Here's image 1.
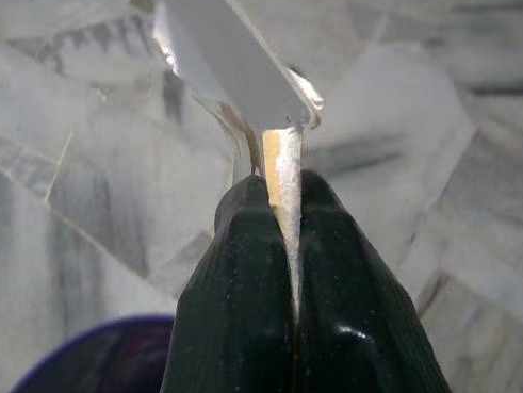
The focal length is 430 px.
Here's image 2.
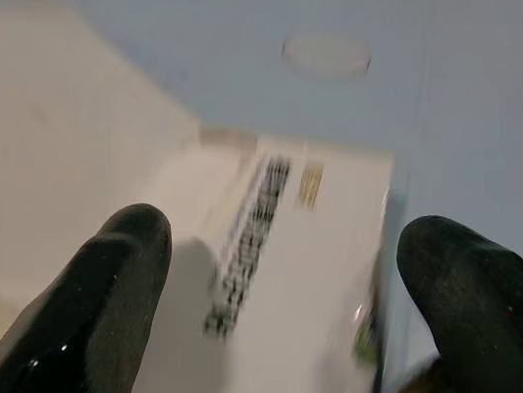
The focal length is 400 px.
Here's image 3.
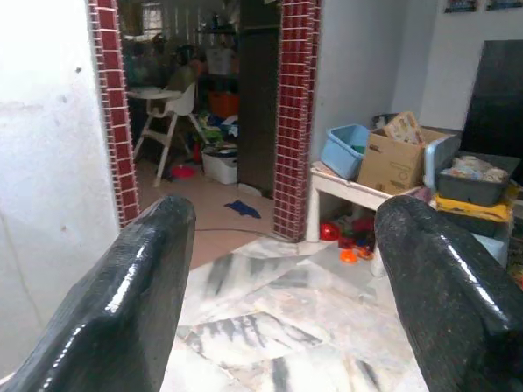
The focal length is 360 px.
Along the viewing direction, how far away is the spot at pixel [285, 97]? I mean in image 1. 0.075 m
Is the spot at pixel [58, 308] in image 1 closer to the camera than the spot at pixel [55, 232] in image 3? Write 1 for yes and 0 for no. 1
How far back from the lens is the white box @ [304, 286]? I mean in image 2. 0.112 m
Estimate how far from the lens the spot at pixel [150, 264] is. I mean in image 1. 0.798 m
